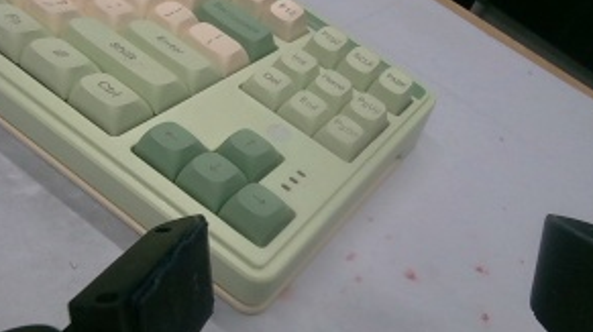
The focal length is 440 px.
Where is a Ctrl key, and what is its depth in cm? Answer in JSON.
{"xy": [102, 98], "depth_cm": 15.0}
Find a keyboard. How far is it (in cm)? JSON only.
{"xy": [202, 100], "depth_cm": 17.5}
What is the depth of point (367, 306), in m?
0.172
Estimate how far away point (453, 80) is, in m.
0.327
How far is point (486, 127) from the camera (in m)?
0.299
